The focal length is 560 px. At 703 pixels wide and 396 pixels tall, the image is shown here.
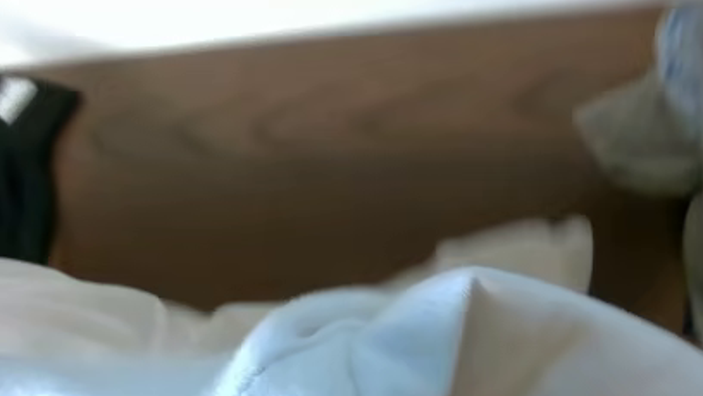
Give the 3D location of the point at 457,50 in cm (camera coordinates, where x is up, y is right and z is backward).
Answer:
(13.0, 9.4, -50.6)

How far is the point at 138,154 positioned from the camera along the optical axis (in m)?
0.57

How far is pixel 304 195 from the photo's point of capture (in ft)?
1.62

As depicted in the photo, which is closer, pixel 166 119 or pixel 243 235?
pixel 243 235

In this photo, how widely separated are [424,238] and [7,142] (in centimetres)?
48.7

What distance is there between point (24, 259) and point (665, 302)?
56.2 centimetres

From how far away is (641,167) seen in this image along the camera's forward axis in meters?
0.34

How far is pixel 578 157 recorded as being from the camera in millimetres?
430

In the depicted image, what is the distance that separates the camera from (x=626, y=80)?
1.461 feet

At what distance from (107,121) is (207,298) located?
257 millimetres

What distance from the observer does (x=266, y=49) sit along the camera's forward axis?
580mm

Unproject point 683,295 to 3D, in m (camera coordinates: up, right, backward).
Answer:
(-0.065, 0.220, -0.366)

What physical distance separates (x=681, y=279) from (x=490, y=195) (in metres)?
0.14

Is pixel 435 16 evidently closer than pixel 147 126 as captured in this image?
Yes

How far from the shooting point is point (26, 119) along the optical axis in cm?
63.2

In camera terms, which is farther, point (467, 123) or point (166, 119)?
point (166, 119)

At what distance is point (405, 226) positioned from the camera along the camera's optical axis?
0.45 metres

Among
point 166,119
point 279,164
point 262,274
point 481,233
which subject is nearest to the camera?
point 481,233

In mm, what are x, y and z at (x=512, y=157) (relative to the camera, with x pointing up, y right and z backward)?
(32, 128, -447)

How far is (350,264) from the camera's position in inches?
17.74

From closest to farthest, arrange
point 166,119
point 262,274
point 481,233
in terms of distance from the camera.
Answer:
1. point 481,233
2. point 262,274
3. point 166,119

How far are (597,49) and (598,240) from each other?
0.17 metres

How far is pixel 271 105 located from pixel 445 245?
0.741 ft
